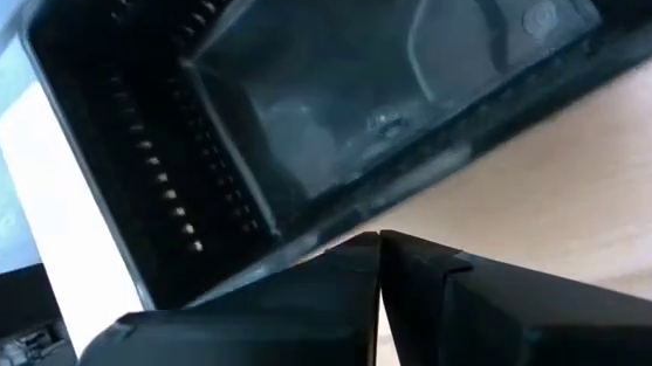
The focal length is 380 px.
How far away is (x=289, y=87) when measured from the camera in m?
0.15

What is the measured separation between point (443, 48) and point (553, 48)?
0.03m

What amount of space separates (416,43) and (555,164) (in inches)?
2.33

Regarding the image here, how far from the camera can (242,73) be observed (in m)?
0.16

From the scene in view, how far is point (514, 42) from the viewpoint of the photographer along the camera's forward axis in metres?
0.11

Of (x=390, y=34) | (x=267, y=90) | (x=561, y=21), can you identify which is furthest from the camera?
(x=267, y=90)

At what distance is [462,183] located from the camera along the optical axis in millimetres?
127

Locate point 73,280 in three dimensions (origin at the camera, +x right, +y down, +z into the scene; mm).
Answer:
(-151, 58, 229)

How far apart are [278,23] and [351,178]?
2.64 inches

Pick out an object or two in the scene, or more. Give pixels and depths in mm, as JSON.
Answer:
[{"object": "black basket", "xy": [311, 102], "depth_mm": 147}]

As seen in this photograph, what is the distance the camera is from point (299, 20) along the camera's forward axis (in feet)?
0.48

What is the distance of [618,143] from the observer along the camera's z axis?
0.10 metres

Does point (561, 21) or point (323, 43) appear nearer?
point (561, 21)

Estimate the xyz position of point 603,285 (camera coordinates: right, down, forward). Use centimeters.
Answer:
(8.4, 3.1, 11.0)

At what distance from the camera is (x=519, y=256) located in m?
0.12

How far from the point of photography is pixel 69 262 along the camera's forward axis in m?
0.23

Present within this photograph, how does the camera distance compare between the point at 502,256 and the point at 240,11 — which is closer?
the point at 502,256

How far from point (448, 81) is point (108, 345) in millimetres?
118
